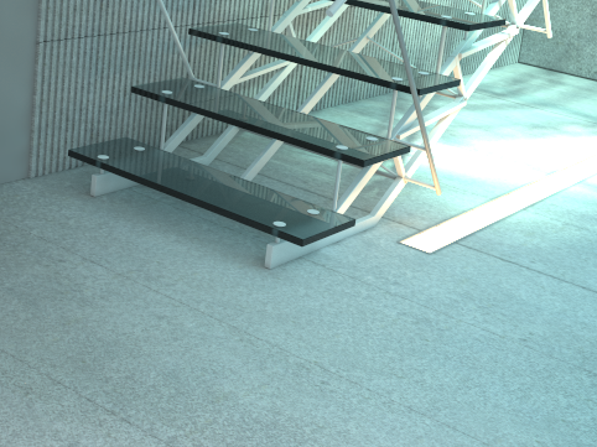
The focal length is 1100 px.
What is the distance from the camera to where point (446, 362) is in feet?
7.90

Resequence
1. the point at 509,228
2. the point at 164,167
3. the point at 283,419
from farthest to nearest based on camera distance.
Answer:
1. the point at 509,228
2. the point at 164,167
3. the point at 283,419

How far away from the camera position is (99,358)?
2230 millimetres

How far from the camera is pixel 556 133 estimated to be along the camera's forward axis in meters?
4.40

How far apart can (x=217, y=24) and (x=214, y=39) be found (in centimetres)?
35

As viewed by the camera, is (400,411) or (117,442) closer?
(117,442)

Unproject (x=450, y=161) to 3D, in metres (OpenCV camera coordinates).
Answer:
(0.53, -0.22, 3.84)

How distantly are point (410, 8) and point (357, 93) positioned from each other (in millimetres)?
1281

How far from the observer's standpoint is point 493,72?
5396 mm

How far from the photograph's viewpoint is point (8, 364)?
216 centimetres

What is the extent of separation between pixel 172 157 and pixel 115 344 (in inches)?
37.7

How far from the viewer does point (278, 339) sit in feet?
7.89

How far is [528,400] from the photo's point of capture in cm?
229

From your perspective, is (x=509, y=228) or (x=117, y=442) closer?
(x=117, y=442)

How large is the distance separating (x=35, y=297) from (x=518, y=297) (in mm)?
1176

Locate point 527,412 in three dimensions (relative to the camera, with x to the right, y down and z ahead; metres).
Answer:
(0.45, 0.37, 2.25)

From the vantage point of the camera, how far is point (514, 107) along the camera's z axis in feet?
15.5

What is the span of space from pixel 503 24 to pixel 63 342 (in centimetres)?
167

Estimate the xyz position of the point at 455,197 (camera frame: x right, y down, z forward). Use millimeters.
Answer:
(490, -84, 3471)

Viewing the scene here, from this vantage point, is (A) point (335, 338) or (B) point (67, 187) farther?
(B) point (67, 187)

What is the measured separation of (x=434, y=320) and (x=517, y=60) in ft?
11.1

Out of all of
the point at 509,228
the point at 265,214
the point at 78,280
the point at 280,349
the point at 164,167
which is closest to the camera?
the point at 280,349

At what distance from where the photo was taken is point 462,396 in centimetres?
227
